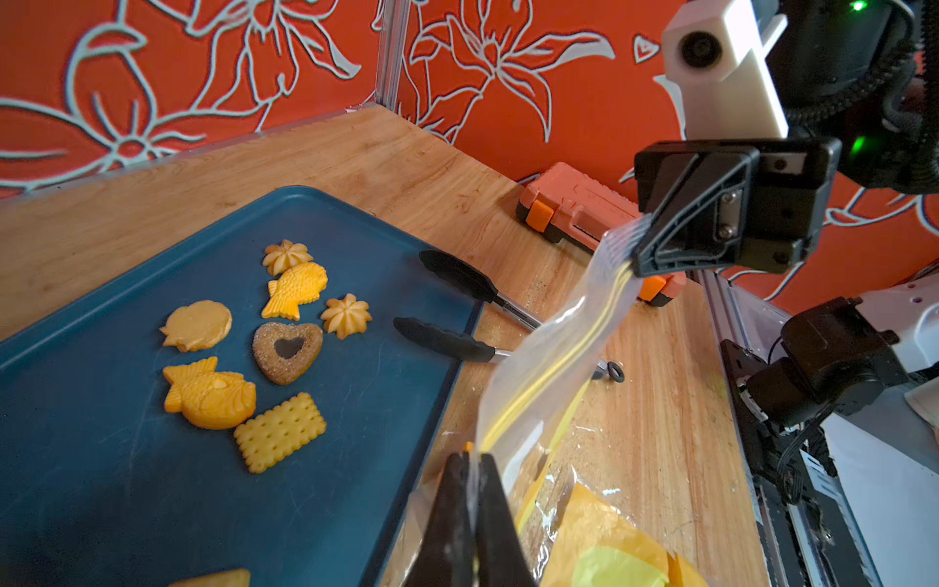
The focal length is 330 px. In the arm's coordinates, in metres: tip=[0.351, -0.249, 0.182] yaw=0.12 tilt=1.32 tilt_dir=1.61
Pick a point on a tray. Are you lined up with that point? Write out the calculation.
Tray: pixel (100, 457)
Where the gripper would land, going straight down: (399, 575)
Gap right in the picture ≈ -0.179 m
Gap up in the picture ≈ 0.041 m
Picture right, in the arm's axes = (cos(yaw), sin(yaw)) = (cos(0.12), sin(0.12)) = (0.993, 0.120)
Picture up, in the arm's axes = (-sin(yaw), cos(yaw)) = (-0.120, 0.993)
Move = gap right × picture right + gap up × picture up = -0.179 × (0.993, 0.120) + 0.041 × (-0.120, 0.993) = (-0.183, 0.019) m
Target = tip + move = (0.351, -0.249) + (-0.183, 0.019) = (0.168, -0.230) m
Distance to move = √((-0.183)² + 0.019²) = 0.184 m
Lined up (within 0.02 m)? 0.184 ≥ 0.02, so no
